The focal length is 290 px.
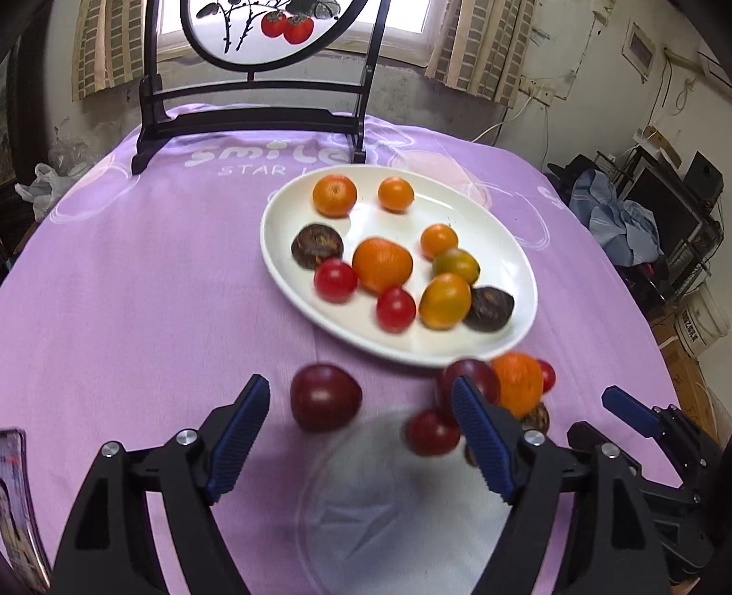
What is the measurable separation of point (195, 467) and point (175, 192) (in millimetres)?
323

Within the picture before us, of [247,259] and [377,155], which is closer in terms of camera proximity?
[247,259]

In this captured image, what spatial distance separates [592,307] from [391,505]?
0.333 m

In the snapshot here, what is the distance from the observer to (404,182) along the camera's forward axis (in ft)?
0.961

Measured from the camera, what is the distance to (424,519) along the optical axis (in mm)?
134

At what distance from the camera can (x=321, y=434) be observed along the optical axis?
0.159m

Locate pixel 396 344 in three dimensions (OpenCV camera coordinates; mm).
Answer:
(21, 33, 200)

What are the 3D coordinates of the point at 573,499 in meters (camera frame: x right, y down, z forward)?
(0.167, 0.159, 0.143)

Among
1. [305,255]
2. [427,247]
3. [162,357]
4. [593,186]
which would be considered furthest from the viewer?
[593,186]

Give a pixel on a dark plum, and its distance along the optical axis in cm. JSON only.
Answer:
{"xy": [325, 396], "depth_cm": 14.3}

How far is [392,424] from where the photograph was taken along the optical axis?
0.171 metres

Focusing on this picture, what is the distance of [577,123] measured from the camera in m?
0.881

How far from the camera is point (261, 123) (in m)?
0.364

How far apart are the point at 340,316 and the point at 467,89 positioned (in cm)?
85.3

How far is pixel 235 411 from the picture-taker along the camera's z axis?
84 mm

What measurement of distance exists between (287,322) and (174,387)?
0.094 meters

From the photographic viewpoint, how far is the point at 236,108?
0.341 metres

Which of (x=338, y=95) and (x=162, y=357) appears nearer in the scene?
(x=162, y=357)
